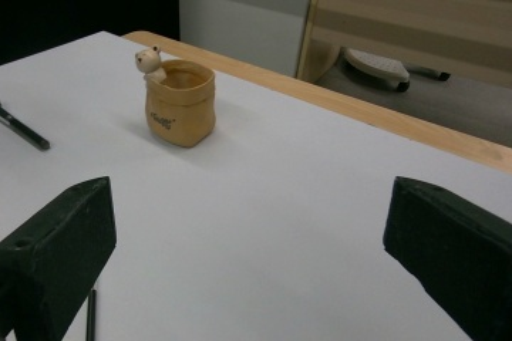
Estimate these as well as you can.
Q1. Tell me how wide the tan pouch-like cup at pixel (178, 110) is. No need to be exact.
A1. 8 cm

